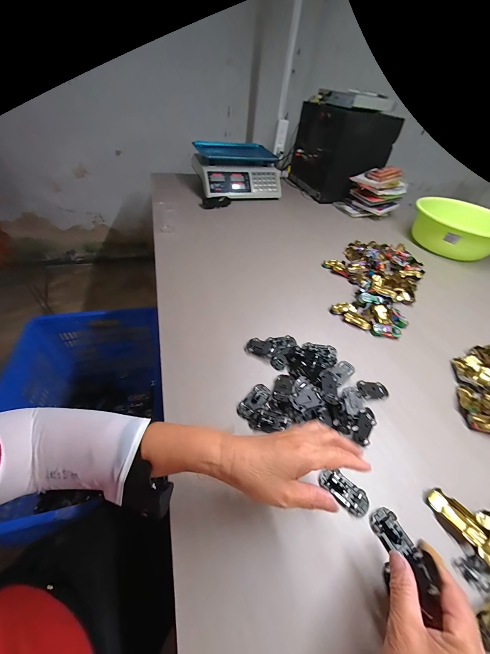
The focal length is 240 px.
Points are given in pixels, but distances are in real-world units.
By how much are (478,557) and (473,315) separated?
0.564m

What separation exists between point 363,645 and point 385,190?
1.166m

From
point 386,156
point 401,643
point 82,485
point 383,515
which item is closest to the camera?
point 401,643

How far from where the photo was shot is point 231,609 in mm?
262

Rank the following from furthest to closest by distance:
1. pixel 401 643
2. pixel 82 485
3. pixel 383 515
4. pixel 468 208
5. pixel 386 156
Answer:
pixel 386 156 → pixel 468 208 → pixel 383 515 → pixel 82 485 → pixel 401 643

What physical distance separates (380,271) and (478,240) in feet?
1.256

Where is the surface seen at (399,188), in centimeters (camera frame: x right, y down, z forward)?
(59.0, -52.9, 93.1)

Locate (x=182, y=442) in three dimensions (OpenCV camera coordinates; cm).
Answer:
(-6.4, 11.9, 25.1)

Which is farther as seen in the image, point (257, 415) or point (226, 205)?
point (226, 205)

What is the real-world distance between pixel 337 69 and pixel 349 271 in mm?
1495

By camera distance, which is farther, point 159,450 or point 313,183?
point 313,183

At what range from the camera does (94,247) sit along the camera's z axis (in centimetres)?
180.4

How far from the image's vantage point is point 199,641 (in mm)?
242

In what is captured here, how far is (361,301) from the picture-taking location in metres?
0.619

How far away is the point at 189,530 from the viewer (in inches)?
11.63

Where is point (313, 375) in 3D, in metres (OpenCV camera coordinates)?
(0.122, 0.087, 0.436)

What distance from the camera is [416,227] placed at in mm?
890

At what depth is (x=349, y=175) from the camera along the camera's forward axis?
102.6cm

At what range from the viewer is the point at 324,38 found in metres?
1.247

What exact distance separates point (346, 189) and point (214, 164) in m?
0.570

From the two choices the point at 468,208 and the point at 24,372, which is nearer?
the point at 468,208

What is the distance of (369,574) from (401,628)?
0.270 feet

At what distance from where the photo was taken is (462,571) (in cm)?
28.8
